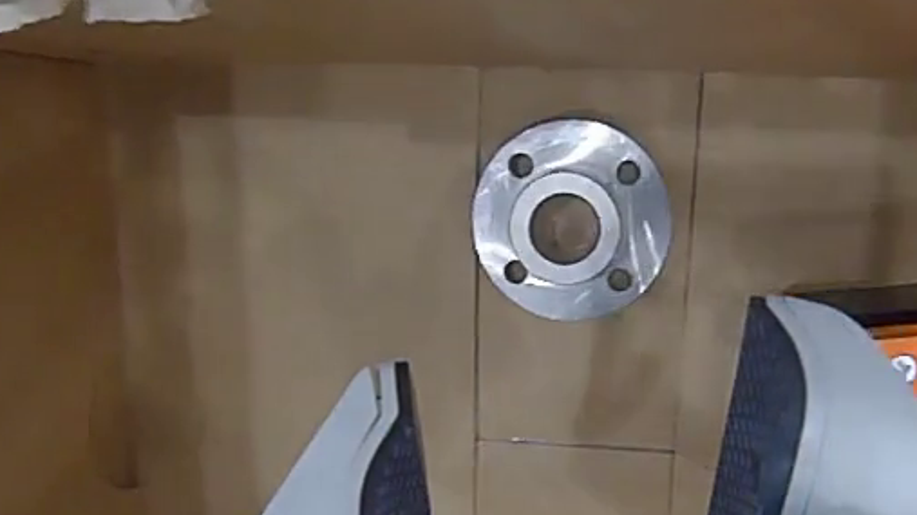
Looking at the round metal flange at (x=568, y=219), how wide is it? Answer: ~2.2 inches.
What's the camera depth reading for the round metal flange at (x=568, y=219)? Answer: ~10.1 inches.
